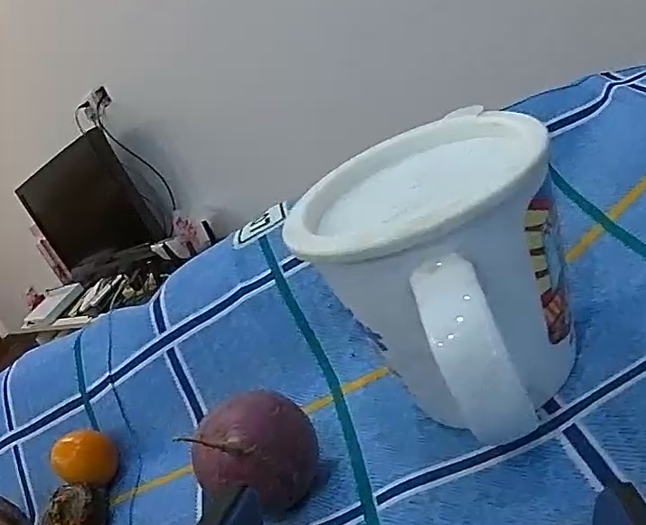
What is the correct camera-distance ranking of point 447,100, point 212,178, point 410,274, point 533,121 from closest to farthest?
point 410,274
point 533,121
point 447,100
point 212,178

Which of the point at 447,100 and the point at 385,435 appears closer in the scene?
the point at 385,435

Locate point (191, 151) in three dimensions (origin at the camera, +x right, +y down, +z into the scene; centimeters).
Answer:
(-41.3, -34.7, 167.0)

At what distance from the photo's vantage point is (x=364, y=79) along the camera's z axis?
1.239 m

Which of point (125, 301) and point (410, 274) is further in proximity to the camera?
point (125, 301)

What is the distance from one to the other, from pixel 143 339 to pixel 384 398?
160mm

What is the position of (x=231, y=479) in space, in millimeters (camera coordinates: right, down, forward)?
(-36, 80, 196)

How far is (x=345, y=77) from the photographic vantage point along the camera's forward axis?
4.134 feet

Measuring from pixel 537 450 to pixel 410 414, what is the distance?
0.064 meters

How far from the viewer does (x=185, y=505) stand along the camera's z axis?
9.82 inches

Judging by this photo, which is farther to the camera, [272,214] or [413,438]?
[272,214]

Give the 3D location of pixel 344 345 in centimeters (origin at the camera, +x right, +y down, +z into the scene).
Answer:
(1.1, 4.3, 28.7)

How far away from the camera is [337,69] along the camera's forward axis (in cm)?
126.1

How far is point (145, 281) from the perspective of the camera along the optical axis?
1.692 m

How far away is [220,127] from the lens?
155.2 cm

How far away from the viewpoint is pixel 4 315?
148.52 inches

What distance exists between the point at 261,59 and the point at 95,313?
3.448 feet

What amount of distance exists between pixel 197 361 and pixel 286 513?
11.9cm

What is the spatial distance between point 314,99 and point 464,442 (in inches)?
48.76

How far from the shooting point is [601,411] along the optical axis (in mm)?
177

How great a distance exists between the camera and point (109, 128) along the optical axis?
181.1 centimetres

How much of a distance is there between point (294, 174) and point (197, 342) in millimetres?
1238

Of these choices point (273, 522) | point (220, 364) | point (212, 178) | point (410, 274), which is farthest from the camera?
point (212, 178)
